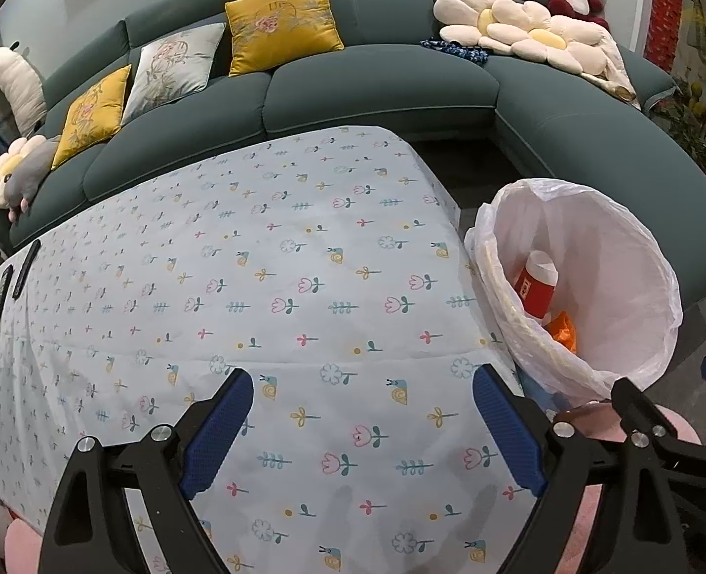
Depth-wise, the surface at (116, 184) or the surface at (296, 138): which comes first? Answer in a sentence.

Looking at the surface at (116, 184) and the surface at (296, 138), what sits nearer the lens is the surface at (296, 138).

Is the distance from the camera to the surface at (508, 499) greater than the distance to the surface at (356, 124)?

no

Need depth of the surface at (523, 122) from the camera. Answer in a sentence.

From the viewpoint of this photo, the surface at (523, 122) is 61.7 centimeters away.

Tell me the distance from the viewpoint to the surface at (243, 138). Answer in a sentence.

The estimated depth of the surface at (243, 138) from the camera is 73.5 centimeters.

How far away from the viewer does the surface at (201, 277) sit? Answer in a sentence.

Along the camera's viewing axis, the surface at (201, 277) is 29.0 centimeters out.

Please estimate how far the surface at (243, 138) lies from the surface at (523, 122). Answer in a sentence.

As the crow flies, the surface at (243, 138) to the surface at (523, 122) is 75.7 centimeters.

